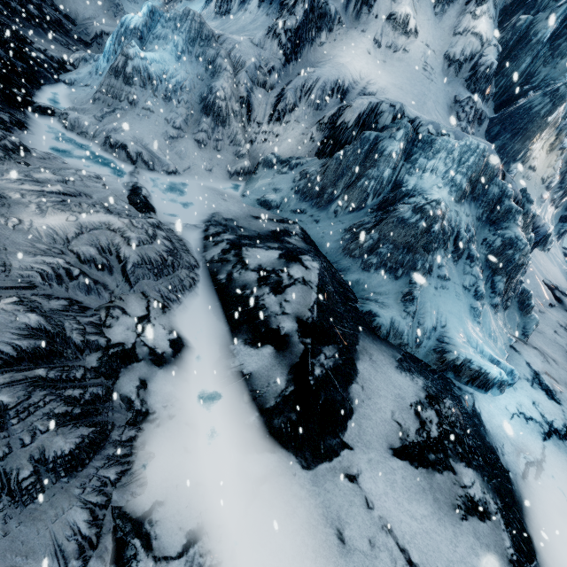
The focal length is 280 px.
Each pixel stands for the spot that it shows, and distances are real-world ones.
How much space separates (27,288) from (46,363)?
5.23 feet

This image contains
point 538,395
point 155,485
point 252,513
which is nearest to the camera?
point 155,485

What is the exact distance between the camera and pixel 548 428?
8.33m

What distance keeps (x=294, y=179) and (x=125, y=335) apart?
376 inches

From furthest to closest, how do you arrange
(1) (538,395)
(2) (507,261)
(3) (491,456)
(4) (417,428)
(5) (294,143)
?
(5) (294,143) > (2) (507,261) > (1) (538,395) > (3) (491,456) > (4) (417,428)

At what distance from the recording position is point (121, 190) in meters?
9.00

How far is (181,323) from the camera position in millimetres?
6484

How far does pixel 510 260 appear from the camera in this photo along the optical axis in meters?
10.7

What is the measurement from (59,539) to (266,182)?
11.8 metres

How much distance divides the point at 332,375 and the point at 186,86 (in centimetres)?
1293

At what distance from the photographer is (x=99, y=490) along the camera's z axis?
12.3ft

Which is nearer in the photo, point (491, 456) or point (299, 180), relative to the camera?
point (491, 456)

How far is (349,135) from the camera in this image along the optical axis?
11.7 metres

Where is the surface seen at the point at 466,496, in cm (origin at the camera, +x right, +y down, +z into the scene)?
(350, 408, 543)

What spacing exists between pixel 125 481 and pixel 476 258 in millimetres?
12078

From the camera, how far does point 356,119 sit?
37.4 feet

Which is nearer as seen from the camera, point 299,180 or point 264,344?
point 264,344

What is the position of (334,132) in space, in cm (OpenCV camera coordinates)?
(219, -649, 1218)

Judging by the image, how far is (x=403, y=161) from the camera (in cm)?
1123

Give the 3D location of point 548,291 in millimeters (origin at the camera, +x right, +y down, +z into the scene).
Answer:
(15414, 437, 16469)

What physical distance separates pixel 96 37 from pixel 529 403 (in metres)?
28.0

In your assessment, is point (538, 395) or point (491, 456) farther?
point (538, 395)

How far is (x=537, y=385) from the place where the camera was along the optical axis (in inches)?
371
